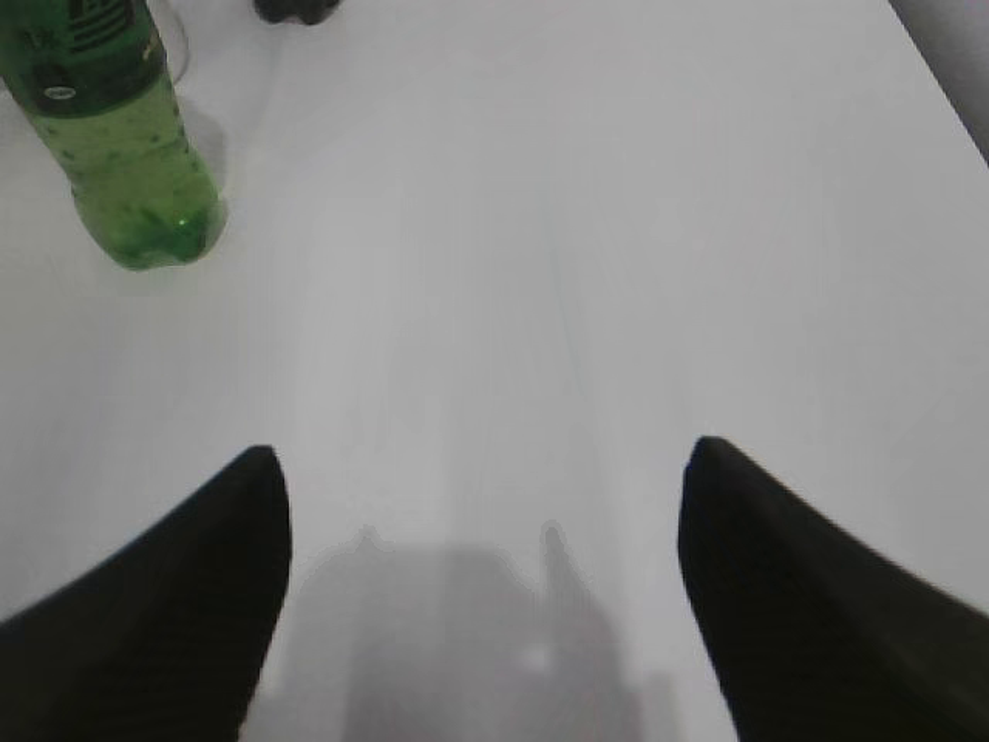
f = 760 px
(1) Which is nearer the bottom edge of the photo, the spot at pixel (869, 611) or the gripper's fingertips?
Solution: the spot at pixel (869, 611)
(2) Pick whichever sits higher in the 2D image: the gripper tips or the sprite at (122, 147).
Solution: the sprite at (122, 147)
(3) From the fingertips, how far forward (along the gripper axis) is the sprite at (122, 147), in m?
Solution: 0.213
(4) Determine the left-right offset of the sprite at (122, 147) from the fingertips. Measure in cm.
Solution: 14.2 left
